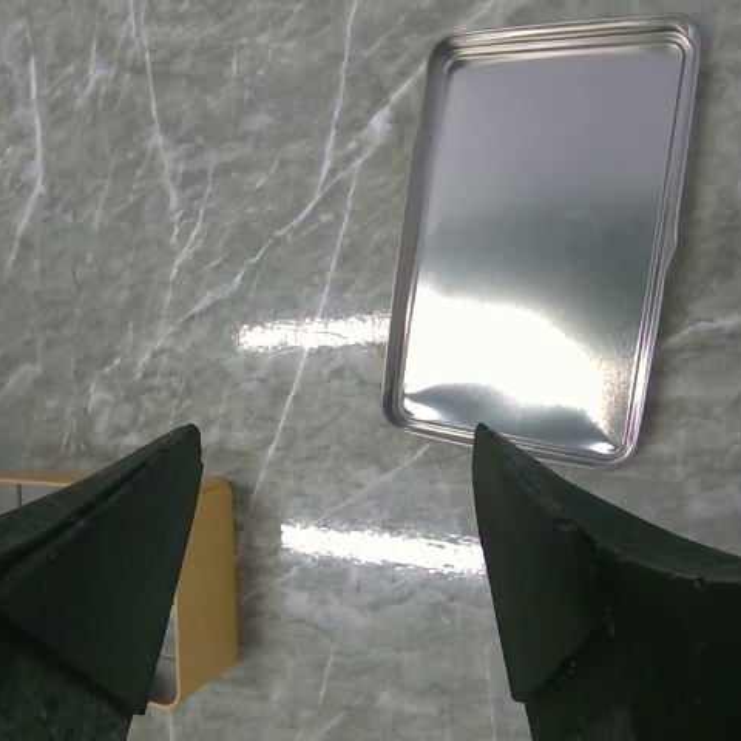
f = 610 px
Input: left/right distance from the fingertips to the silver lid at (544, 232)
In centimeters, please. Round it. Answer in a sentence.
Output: To line the gripper up with the silver lid at (544, 232), it needs to move 9 cm to the right.
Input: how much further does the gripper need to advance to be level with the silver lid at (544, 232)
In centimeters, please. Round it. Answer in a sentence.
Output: In the gripper's forward direction, the gap from the tips to the silver lid at (544, 232) measures 15 cm.
